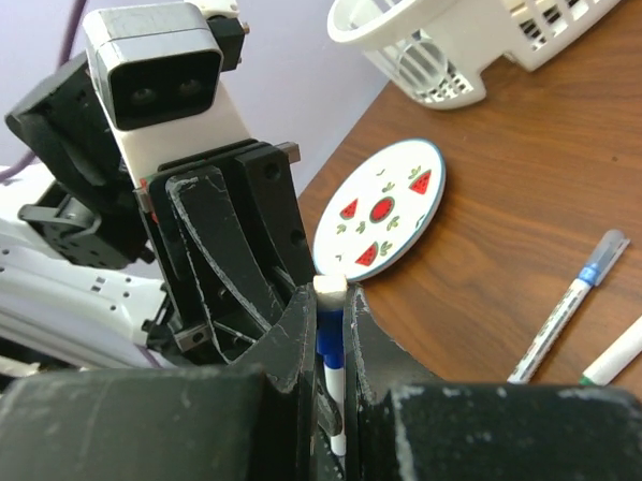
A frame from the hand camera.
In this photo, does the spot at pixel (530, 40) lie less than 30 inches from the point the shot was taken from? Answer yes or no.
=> yes
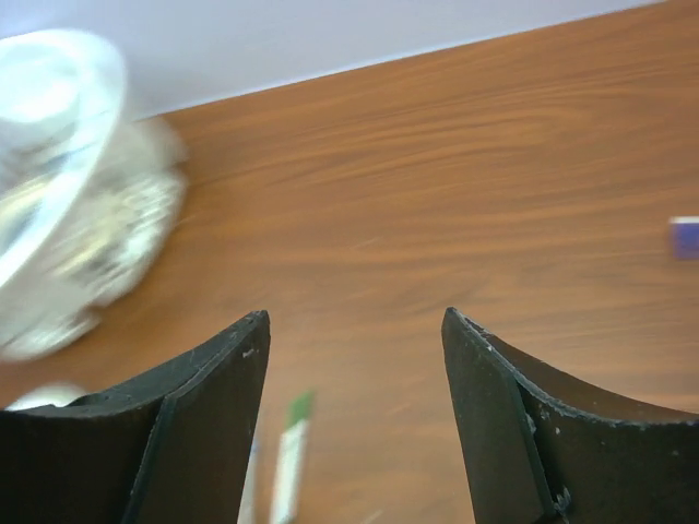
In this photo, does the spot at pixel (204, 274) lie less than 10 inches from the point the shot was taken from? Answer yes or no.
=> no
